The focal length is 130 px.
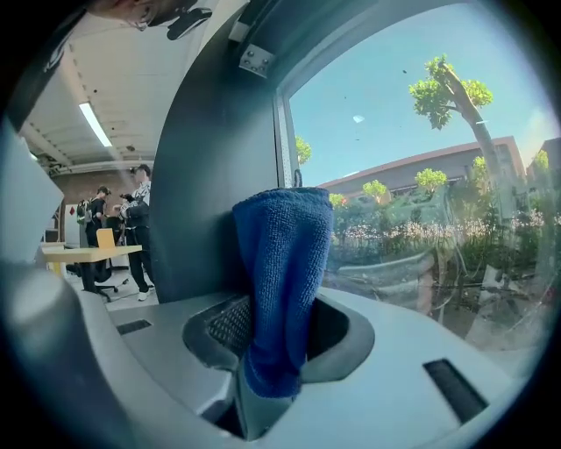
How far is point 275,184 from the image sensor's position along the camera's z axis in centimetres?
13.9

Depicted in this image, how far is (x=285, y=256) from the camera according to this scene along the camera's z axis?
0.077 m

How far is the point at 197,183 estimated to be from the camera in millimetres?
99

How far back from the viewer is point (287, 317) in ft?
0.246

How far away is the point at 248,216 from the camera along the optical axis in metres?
0.086

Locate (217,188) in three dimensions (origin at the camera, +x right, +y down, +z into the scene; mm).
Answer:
(-56, -29, 108)

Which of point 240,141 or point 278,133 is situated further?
point 278,133

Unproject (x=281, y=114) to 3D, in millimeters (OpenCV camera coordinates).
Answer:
(1, -141, 147)

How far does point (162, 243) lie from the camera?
0.079m

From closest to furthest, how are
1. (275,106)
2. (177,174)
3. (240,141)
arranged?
1. (177,174)
2. (240,141)
3. (275,106)

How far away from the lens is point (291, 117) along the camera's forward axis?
0.146 m

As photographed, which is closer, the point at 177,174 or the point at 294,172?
the point at 177,174

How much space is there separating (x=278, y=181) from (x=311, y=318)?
12.7 centimetres

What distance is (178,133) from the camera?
0.281 ft

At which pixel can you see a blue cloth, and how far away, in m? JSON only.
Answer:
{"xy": [283, 262], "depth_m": 0.076}

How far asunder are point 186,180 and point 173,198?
0.019m

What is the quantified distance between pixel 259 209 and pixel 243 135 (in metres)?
0.096
